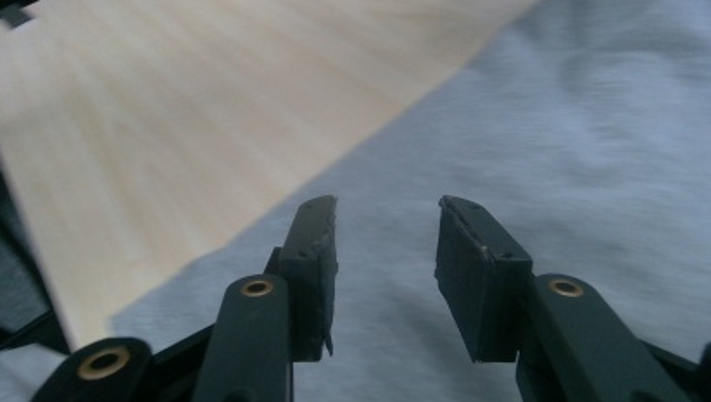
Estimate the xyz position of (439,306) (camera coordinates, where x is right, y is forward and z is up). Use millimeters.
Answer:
(33, 147, -41)

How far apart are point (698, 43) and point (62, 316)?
0.35m

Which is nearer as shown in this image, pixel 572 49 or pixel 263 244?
pixel 263 244

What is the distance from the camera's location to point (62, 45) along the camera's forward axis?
0.997 ft

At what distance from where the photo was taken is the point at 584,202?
161mm

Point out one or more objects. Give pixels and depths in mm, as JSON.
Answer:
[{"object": "flat grey cloth", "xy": [539, 140], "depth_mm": 183}]

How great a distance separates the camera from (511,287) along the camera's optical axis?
0.07 meters

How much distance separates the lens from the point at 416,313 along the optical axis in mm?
147

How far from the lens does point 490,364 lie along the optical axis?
0.438ft

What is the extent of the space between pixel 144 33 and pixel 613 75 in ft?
1.08

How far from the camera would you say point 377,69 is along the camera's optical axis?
0.760 feet

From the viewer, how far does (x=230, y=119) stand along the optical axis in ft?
0.73

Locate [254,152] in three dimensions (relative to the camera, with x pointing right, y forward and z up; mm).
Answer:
(-56, 206, 27)

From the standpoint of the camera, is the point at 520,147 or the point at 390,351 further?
the point at 520,147

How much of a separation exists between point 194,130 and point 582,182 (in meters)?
0.21

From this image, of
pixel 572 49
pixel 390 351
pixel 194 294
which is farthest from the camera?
pixel 572 49

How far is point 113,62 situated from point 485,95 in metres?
0.27

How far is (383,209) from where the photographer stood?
175mm
